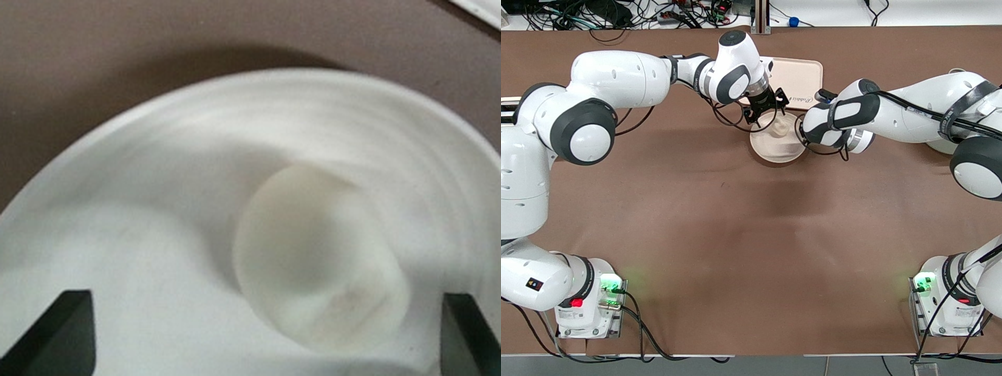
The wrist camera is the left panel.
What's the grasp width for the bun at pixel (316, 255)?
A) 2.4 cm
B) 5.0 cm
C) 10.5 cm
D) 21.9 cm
B) 5.0 cm
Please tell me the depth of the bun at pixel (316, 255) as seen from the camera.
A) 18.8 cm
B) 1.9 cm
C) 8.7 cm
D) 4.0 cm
A) 18.8 cm
